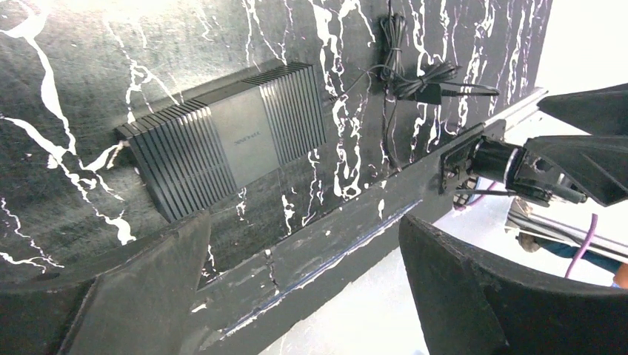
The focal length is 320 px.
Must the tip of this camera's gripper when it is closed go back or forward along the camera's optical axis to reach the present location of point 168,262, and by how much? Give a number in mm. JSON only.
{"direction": "back", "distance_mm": 44}

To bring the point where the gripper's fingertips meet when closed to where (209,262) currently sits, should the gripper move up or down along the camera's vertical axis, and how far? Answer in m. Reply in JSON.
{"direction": "down", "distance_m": 0.050}

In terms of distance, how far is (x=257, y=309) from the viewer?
0.322 metres

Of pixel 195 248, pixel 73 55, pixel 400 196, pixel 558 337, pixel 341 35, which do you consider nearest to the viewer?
pixel 558 337

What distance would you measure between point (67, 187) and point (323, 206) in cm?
21.7

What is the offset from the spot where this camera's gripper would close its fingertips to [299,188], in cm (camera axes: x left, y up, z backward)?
(0.6, 1.0, -15.6)

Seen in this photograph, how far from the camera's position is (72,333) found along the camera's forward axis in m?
0.063

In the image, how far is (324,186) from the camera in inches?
12.86

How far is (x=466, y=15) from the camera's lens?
394mm

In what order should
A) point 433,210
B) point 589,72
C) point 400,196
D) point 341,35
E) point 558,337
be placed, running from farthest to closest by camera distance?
point 589,72 > point 433,210 > point 400,196 > point 341,35 > point 558,337

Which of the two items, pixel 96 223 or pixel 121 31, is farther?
pixel 96 223

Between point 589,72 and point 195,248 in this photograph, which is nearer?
point 195,248

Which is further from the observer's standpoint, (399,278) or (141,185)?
(399,278)

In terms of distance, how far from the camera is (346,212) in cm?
36.6

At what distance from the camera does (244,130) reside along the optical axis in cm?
22.0

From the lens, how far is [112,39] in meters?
0.178

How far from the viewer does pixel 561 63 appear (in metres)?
0.616

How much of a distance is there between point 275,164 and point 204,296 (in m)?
0.135

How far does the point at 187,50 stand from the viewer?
205 millimetres

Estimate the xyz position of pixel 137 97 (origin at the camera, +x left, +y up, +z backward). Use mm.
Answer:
(105, 51, -195)

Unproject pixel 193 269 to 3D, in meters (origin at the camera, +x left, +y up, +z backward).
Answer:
(0.046, -0.036, -0.129)

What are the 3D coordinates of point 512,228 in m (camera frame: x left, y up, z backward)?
(-0.512, -0.119, -0.794)

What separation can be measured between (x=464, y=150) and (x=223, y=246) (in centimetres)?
39.4

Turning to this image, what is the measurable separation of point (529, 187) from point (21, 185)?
1.717 feet

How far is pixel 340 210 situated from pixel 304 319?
138 mm

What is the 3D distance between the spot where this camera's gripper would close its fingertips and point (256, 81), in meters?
0.120

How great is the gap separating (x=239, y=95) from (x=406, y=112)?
0.232m
